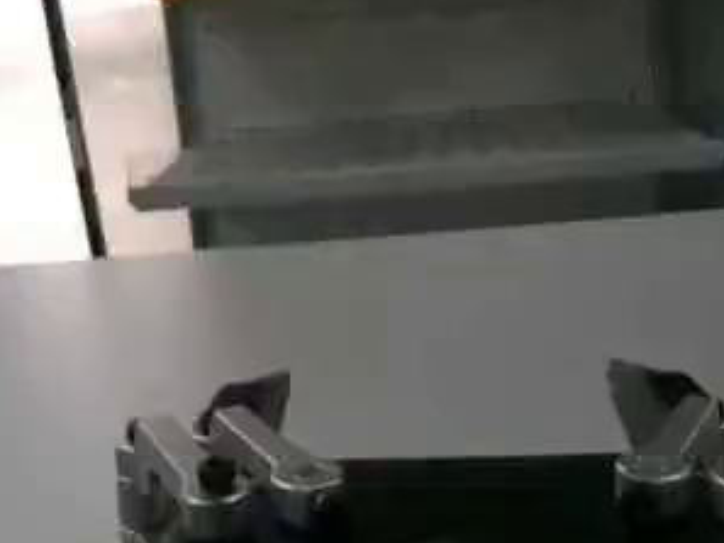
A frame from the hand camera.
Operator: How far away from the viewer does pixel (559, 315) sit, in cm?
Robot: Roughly 48.1 cm.
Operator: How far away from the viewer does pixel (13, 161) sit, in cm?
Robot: Roughly 190.8 cm.
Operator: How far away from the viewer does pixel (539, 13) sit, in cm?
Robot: Roughly 144.4 cm.
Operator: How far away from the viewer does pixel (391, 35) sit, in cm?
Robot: Roughly 148.5 cm.
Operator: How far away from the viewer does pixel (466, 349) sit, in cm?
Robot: Roughly 45.1 cm.
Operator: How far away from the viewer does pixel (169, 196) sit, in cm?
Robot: Roughly 124.1 cm.
